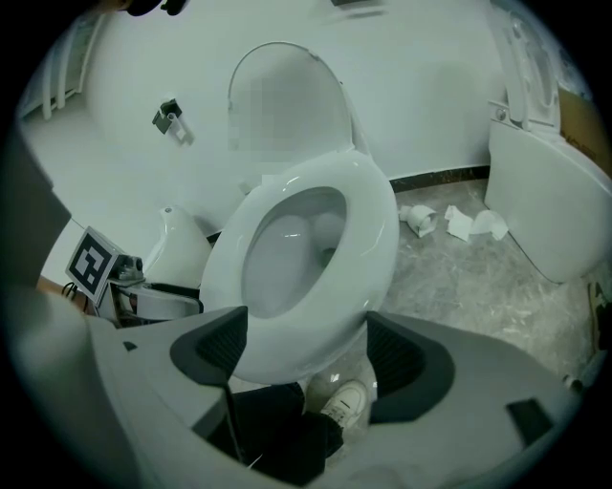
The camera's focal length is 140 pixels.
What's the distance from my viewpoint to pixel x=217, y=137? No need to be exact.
~0.65 m

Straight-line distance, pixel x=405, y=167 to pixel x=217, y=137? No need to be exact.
~1.07 m

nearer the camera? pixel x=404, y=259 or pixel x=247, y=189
Pixel x=404, y=259

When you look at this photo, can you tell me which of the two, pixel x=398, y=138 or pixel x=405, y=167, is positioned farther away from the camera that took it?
Pixel x=405, y=167

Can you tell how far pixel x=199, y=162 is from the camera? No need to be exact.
~0.77 m

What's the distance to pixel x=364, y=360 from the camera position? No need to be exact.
~0.36 m

